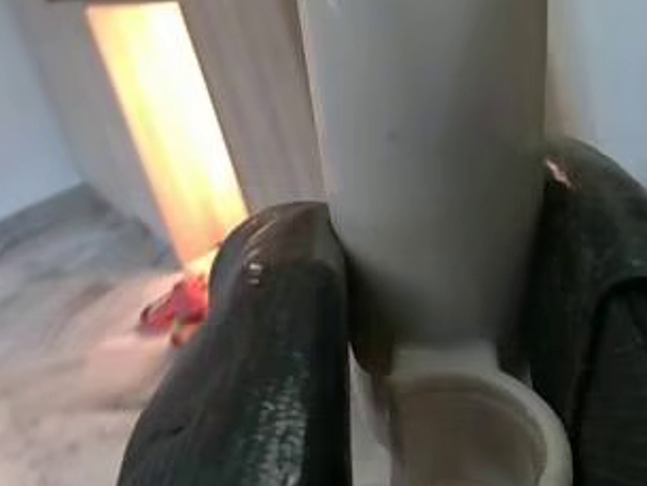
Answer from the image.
Question: What depth would a depth sensor at the camera report for the spot at pixel (482, 442)?
Answer: It's roughly 7.9 centimetres from the lens.

Question: How far does the spot at pixel (338, 264) lie from the point of view of this shot?
Answer: Its depth is about 6.7 centimetres.

Question: How far away from the viewer does the spot at pixel (584, 484) sit?
Answer: Around 7.1 centimetres.

Question: From this vantage point, how far off is the spot at pixel (365, 145)?
Answer: It's roughly 7.7 centimetres from the lens.

Question: depth of the spot at pixel (486, 20)
Answer: Estimated at 7.0 centimetres.

